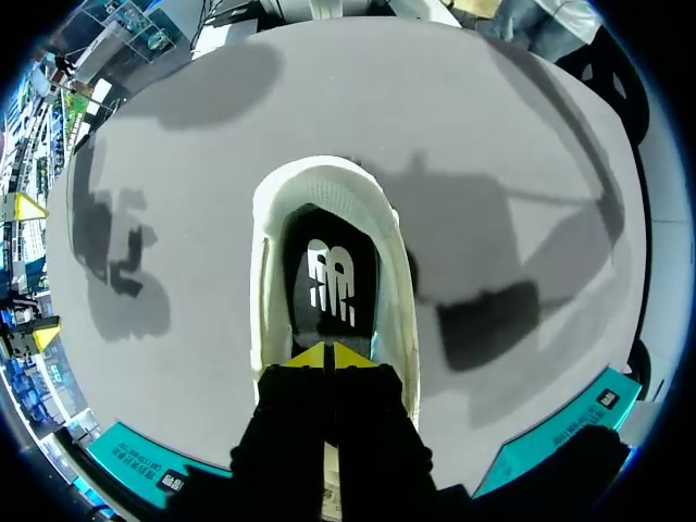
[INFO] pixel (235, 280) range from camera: 19 centimeters
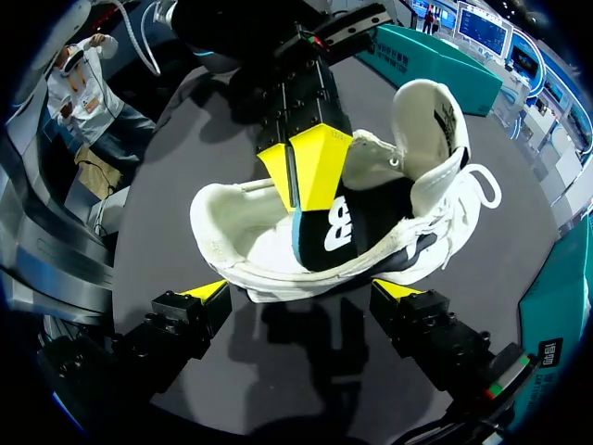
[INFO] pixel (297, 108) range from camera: 9 centimeters
